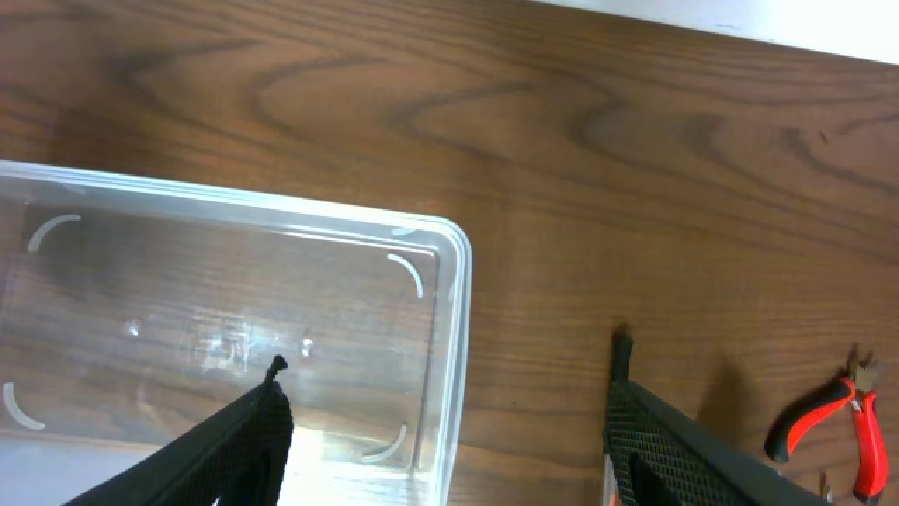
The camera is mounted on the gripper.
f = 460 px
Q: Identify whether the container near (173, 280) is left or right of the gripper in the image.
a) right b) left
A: b) left
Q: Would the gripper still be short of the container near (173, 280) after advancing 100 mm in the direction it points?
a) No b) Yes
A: b) Yes
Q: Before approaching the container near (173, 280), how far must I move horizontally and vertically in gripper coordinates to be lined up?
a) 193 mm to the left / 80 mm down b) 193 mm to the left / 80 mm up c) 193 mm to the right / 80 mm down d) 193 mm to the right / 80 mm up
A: a) 193 mm to the left / 80 mm down
